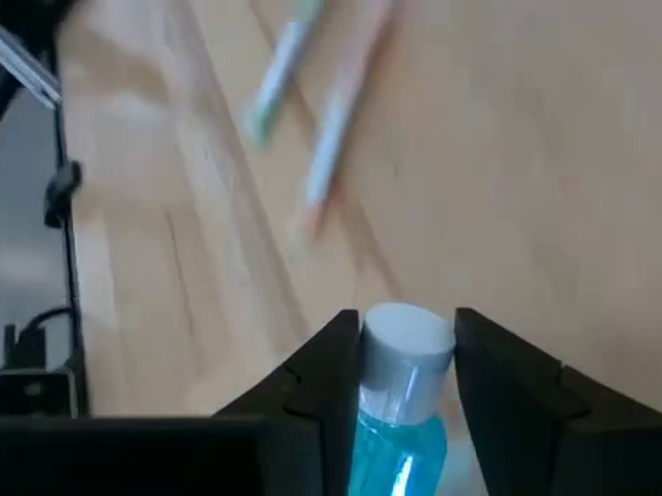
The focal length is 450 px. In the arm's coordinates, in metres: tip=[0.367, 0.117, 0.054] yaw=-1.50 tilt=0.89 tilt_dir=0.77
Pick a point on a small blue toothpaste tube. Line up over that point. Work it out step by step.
Small blue toothpaste tube: pixel (400, 422)
Where the gripper would land: (405, 327)
Error right in the picture ≈ -0.001 m
Error up in the picture ≈ -0.022 m
Picture right, in the arm's axes = (cos(yaw), sin(yaw)) = (cos(-1.50), sin(-1.50)) = (0.071, -0.997)
Picture up, in the arm's axes = (-sin(yaw), cos(yaw)) = (0.997, 0.071)
Move = error right × picture right + error up × picture up = -0.001 × (0.071, -0.997) + (-0.022) × (0.997, 0.071) = (-0.022, -0.001) m
Goal = tip + move = (0.367, 0.117) + (-0.022, -0.001) = (0.345, 0.116) m
Distance to move = √((-0.022)² + (-0.001)²) = 0.022 m
Already lined up (within 0.02 m)? 0.022 ≥ 0.02, so no
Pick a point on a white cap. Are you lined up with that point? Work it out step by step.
White cap: pixel (404, 343)
Where the gripper would land: (405, 327)
Error right in the picture ≈ 0.006 m
Error up in the picture ≈ -0.005 m
Picture right, in the arm's axes = (cos(yaw), sin(yaw)) = (cos(-1.50), sin(-1.50)) = (0.071, -0.997)
Picture up, in the arm's axes = (-sin(yaw), cos(yaw)) = (0.997, 0.071)
Move = error right × picture right + error up × picture up = 0.006 × (0.071, -0.997) + (-0.005) × (0.997, 0.071) = (-0.005, -0.006) m
Goal = tip + move = (0.367, 0.117) + (-0.005, -0.006) = (0.362, 0.111) m
Distance to move = √((-0.005)² + (-0.006)²) = 0.008 m
Lined up (within 0.02 m)? 0.008 < 0.02, so yes
